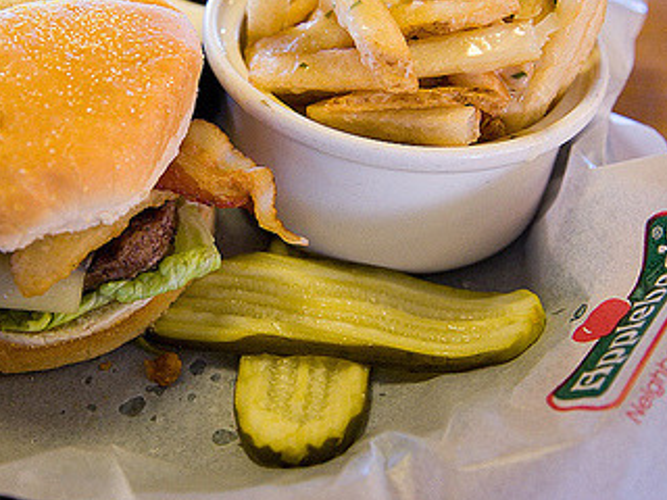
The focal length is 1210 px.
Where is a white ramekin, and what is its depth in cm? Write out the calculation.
Position in the image: (386, 176)
Endpoints: (228, 113), (532, 213)
Apparent size = √((532 − 228)² + (213 − 113)²) = 320 px
Real size ≈ 9.1 cm
Depth = focal length × real size / apparent size = 1210 × 9.1 / 320 = 34.4 cm
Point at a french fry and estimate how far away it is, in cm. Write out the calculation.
Position in the image: (420, 51)
Endpoints: (251, 80), (538, 42)
Apparent size = √((538 − 251)² + (80 − 42)²) = 290 px
Real size ≈ 7.6 cm
Depth = focal length × real size / apparent size = 1210 × 7.6 / 290 = 31.7 cm
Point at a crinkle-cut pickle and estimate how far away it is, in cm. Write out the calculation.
Position in the image: (351, 315)
Endpoints: (176, 303), (542, 328)
Apparent size = √((542 − 176)² + (328 − 303)²) = 367 px
Real size ≈ 10.0 cm
Depth = focal length × real size / apparent size = 1210 × 10.0 / 367 = 33.0 cm
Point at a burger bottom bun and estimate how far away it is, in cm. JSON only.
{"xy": [23, 346], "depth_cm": 31.4}
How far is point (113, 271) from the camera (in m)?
0.31
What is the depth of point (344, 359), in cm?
32.3
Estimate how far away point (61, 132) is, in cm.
29.2
